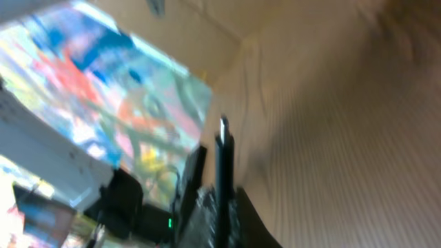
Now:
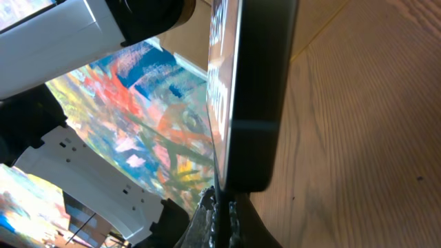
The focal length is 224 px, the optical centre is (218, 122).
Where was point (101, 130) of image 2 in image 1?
[56, 118]
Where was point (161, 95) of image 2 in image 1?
[120, 80]
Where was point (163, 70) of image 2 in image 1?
[120, 52]
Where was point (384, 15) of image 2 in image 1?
out of view
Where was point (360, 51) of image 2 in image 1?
[299, 27]
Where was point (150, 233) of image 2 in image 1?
[99, 196]
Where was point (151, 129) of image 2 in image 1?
[111, 116]
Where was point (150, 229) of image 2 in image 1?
[99, 192]
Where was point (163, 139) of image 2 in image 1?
[125, 126]
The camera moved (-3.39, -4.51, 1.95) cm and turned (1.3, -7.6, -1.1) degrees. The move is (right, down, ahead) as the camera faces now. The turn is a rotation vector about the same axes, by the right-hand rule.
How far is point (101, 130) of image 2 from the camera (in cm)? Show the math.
Match in image 1: (56, 118)
Lens distortion: small
Corrected for the turn = (56, 118) rotated by (-1.3, 7.6, 1.1) degrees = (98, 121)
Disparity in y = 121 - 130 = -9 px, too small to triangulate
Estimated depth: about 116.9 cm
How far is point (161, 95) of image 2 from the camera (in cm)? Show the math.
Match in image 1: (120, 80)
Lens distortion: small
Corrected for the turn = (120, 80) rotated by (-1.3, 7.6, 1.1) degrees = (155, 86)
Disparity in y = 86 - 95 = -9 px, too small to triangulate
Estimated depth: about 93.4 cm
